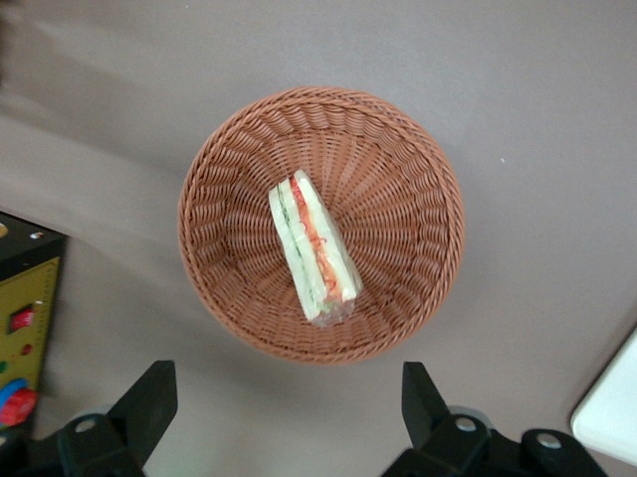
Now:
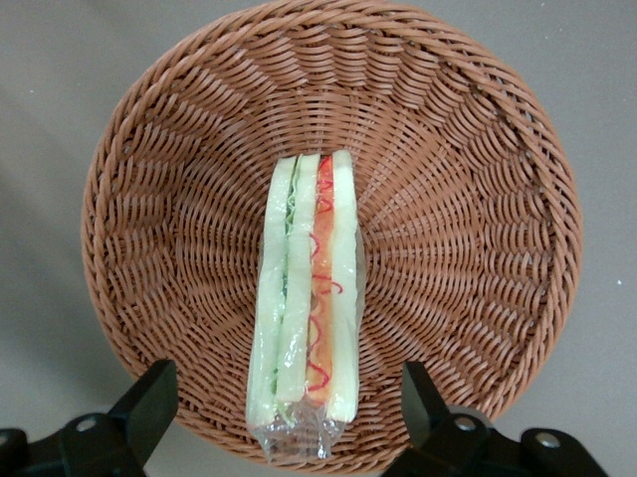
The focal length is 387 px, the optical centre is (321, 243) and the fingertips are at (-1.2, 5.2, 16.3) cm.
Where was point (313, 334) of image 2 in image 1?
[321, 267]
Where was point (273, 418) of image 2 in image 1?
[319, 311]
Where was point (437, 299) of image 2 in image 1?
[396, 246]
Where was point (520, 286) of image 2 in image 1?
[438, 228]
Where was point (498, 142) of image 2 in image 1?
[407, 150]
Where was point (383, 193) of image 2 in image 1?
[350, 185]
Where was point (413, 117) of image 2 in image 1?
[360, 139]
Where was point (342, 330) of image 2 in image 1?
[334, 259]
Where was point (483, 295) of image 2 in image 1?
[422, 239]
